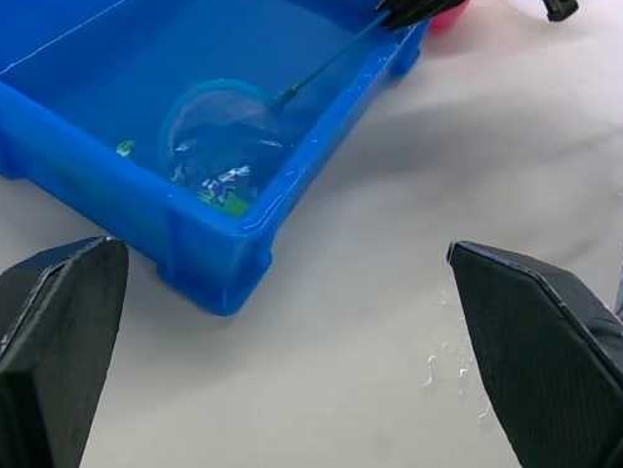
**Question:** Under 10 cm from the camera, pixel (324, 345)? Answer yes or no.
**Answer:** no

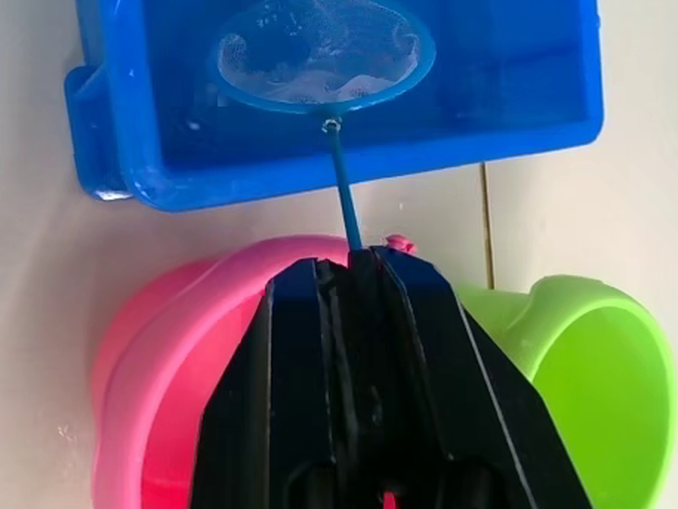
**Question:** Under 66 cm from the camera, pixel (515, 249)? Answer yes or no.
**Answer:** yes

